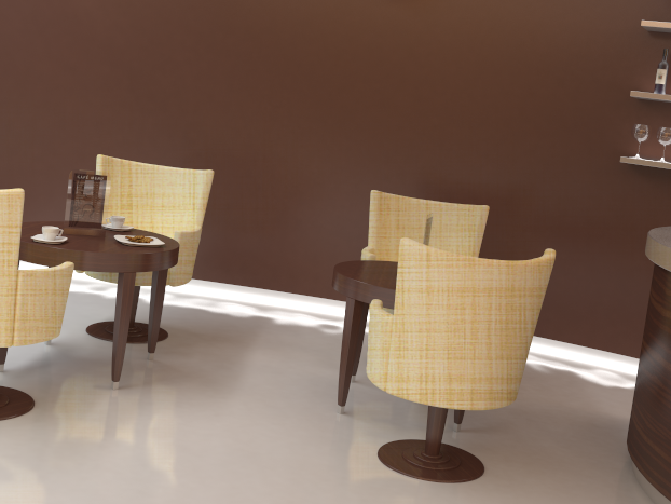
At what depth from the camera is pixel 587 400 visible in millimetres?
5552

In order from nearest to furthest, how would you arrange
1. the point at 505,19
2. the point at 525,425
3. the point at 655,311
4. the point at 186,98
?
the point at 655,311
the point at 525,425
the point at 505,19
the point at 186,98

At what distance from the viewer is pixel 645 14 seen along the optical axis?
6.09 m

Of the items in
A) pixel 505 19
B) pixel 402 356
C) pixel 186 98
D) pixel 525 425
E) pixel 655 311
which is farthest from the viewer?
pixel 186 98

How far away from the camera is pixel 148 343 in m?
5.30

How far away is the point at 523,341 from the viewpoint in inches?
157

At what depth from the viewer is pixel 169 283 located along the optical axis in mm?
5573

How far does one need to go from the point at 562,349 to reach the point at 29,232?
3.66 metres

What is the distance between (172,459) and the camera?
3.99m

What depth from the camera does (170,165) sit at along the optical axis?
6.97 metres

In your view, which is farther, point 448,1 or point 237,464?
point 448,1

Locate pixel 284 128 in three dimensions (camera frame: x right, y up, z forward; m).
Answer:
(-0.37, 0.88, 6.85)

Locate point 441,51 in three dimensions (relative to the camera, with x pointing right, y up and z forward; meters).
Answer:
(0.74, 1.40, 6.57)

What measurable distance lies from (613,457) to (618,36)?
290 cm

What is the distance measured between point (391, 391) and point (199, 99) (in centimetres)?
353

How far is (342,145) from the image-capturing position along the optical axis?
680 centimetres

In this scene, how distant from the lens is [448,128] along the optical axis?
6.63 meters

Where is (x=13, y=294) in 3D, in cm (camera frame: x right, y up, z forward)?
(-131, -17, 397)

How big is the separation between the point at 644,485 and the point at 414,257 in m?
1.52

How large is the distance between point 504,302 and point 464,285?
19 cm

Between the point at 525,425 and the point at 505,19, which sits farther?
the point at 505,19

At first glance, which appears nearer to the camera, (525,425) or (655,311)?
(655,311)

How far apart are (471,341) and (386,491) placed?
695mm
